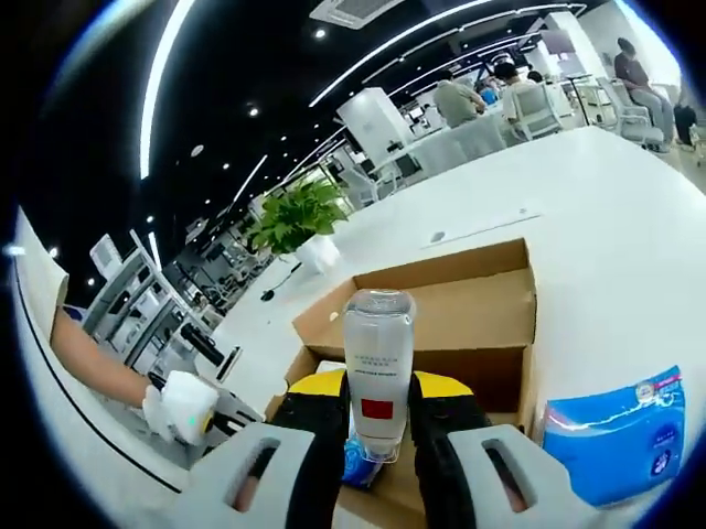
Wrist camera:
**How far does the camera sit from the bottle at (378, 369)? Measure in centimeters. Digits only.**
9.3

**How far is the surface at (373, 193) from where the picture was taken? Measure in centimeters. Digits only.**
264.2

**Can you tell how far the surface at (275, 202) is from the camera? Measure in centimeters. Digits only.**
71.7

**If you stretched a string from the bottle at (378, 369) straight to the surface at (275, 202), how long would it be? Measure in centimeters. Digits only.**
75.6

